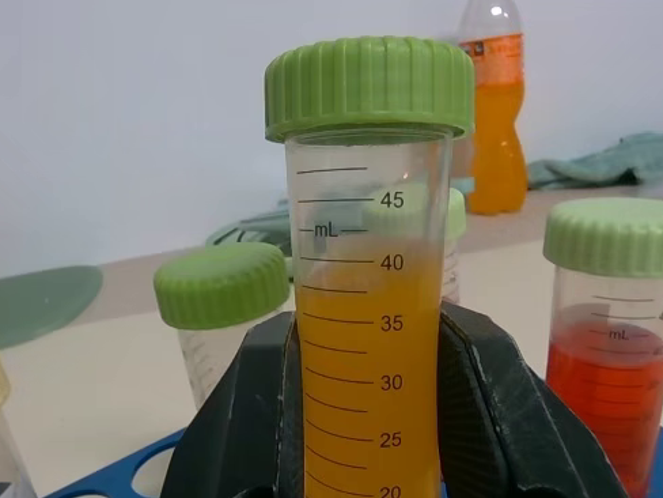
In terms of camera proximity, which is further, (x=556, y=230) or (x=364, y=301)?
(x=556, y=230)

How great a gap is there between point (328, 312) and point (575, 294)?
7.4 centimetres

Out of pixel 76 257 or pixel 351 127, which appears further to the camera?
pixel 76 257

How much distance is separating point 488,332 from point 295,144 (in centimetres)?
4.2

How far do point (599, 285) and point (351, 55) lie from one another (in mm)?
84

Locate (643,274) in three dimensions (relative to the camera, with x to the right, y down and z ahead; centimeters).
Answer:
(6.8, 0.6, 12.0)

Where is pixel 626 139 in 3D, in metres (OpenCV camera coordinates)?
(0.352, -0.130, 0.660)

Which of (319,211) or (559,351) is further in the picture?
(559,351)

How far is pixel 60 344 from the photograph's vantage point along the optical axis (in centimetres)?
39.7

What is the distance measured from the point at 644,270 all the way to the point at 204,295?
3.90 inches

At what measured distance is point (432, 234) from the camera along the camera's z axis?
0.087m

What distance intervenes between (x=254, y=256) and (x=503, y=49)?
0.468 meters

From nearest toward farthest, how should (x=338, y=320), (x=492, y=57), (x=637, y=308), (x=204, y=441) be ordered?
(x=204, y=441) → (x=338, y=320) → (x=637, y=308) → (x=492, y=57)

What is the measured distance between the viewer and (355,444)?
3.46 inches

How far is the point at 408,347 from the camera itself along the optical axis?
86mm

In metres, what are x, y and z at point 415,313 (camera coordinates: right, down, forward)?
(0.013, 0.010, 0.086)

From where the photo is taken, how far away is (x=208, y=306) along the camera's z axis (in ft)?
0.418

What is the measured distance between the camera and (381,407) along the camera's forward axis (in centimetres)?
8.6

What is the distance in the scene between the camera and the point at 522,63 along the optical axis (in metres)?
0.541

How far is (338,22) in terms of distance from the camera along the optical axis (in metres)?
0.572

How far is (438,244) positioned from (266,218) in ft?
1.506

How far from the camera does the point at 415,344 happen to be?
0.087m

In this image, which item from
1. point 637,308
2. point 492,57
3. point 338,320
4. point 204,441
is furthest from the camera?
point 492,57
